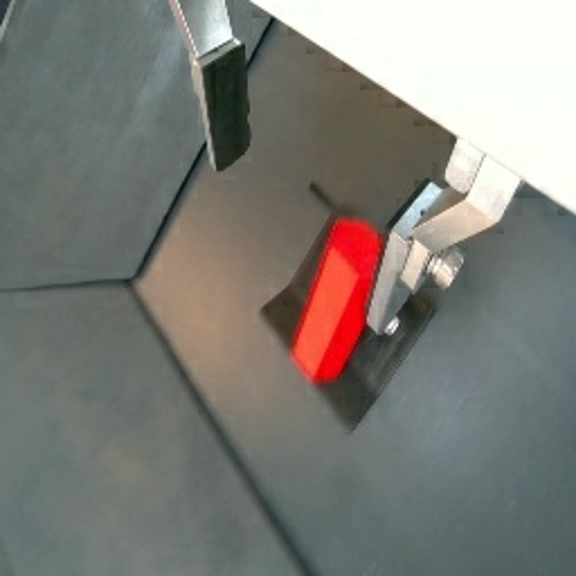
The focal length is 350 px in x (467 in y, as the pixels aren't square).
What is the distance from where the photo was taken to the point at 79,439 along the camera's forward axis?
36.4cm

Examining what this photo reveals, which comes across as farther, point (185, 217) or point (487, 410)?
point (185, 217)

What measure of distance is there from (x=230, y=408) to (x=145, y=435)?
0.09 meters

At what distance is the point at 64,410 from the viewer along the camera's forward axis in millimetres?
375

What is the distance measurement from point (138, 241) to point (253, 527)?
285 millimetres

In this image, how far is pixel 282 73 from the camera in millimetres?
387

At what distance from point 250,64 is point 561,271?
1.123 ft

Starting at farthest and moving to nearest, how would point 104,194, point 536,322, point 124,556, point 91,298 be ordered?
point 91,298
point 104,194
point 124,556
point 536,322

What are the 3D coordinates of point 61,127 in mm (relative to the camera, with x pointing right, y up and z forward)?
(-246, 135, 389)

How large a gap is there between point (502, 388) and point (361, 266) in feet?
0.50

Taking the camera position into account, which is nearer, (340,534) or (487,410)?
(487,410)

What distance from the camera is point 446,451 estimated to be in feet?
0.99

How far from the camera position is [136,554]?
32.5 centimetres

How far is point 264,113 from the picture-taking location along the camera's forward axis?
1.291 feet

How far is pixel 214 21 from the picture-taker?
0.14 meters

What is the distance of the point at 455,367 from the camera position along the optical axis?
0.30 m

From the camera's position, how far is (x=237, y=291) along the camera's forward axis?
0.40 meters

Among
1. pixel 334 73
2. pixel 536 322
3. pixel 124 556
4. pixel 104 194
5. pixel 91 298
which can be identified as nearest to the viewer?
pixel 536 322

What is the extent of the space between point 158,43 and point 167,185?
11.6 cm

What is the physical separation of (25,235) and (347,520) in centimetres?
43.7

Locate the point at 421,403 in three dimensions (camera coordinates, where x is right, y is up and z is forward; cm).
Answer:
(12.5, -7.8, 31.1)

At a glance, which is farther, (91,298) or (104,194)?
(91,298)

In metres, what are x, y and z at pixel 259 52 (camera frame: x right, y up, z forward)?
(-0.025, 0.202, 0.401)
